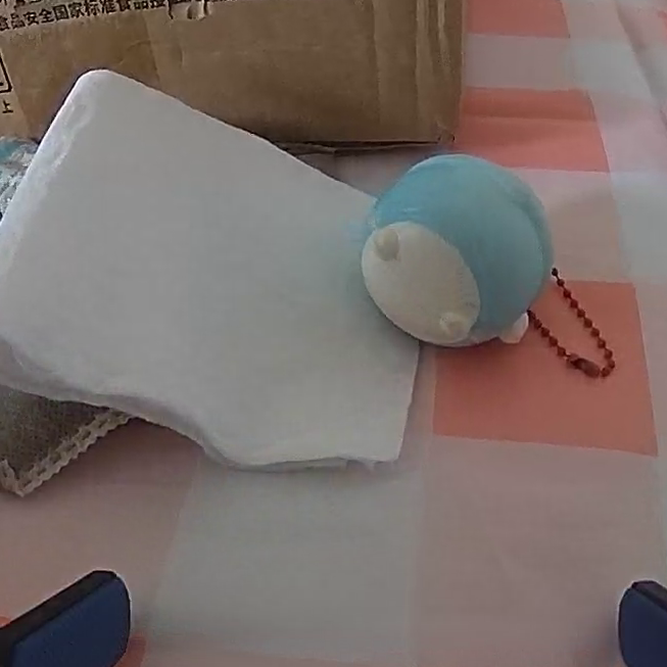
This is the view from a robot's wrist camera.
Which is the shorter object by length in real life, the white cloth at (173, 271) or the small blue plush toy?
small blue plush toy

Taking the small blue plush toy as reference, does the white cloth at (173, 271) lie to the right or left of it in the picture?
left

